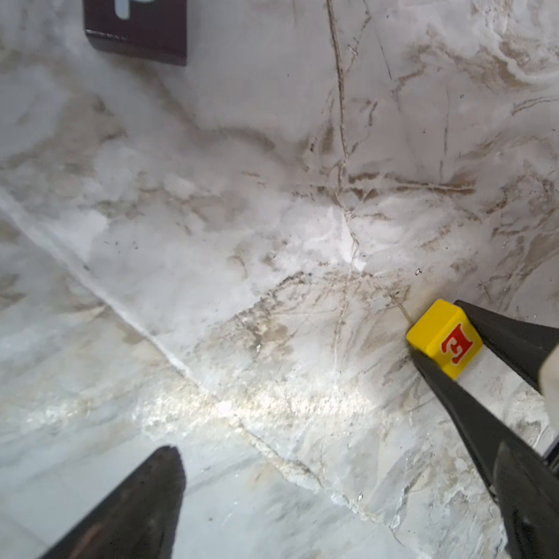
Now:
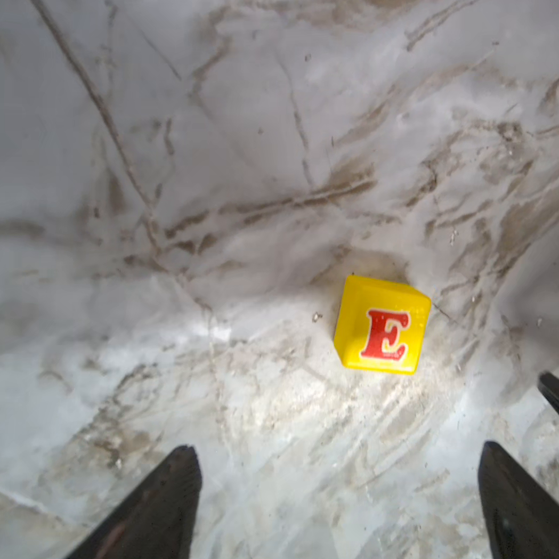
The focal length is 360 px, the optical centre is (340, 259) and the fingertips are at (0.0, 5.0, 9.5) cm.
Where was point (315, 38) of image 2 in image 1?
[469, 86]
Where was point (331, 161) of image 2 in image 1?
[455, 167]
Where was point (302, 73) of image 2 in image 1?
[456, 105]
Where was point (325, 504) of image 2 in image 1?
[382, 420]
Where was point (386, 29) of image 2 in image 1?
[505, 96]
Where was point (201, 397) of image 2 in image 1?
[330, 310]
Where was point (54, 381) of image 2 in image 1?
[237, 265]
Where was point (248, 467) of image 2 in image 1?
[343, 375]
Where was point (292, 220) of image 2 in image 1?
[424, 198]
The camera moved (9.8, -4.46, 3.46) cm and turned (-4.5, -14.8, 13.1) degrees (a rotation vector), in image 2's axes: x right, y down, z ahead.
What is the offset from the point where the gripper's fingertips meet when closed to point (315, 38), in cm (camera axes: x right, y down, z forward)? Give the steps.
In image 1: (469, 86)
Lens distortion: small
With the camera's turn undone = (469, 86) rotated by (4.5, 14.8, -13.1) degrees = (539, -17)
Parallax in x = 539 - 315 = 224 px
Pixels from centre = 539 - 340 = 199 px
Depth = (focal length × move right - pixels from centre × move ahead) / parallax = (360 × 9.8 - 199 × 3.46) / 224 = (3528 - 688.54) / 224 = 2839.46 / 224 = 12.7 cm
Right of the camera ≈ -0.9 cm
Down from the camera ≈ -7.3 cm
Offset = (right, down, depth) - fingertips = (-0.9, -7.3, 12.7) - (0.0, 5.0, 9.5) = (-0.9, -12.3, 3.2) cm
Would closing now pinch that exact spot? no
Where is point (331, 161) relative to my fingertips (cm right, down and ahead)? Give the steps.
In image 1: (455, 167)
Lens distortion: small
With the camera's turn undone = (455, 167) rotated by (4.5, 14.8, -13.1) degrees = (541, 84)
Parallax in x = 541 - 331 = 210 px
Pixels from centre = 541 - 340 = 201 px
Depth = (focal length × move right - pixels from centre × move ahead) / parallax = (360 × 9.8 - 201 × 3.46) / 210 = (3528 - 695.46) / 210 = 2832.54 / 210 = 13.5 cm
Right of the camera ≈ -0.3 cm
Down from the camera ≈ -3.4 cm
Offset = (right, down, depth) - fingertips = (-0.3, -3.4, 13.5) - (0.0, 5.0, 9.5) = (-0.3, -8.4, 4.0) cm
Would closing now pinch that exact spot? no
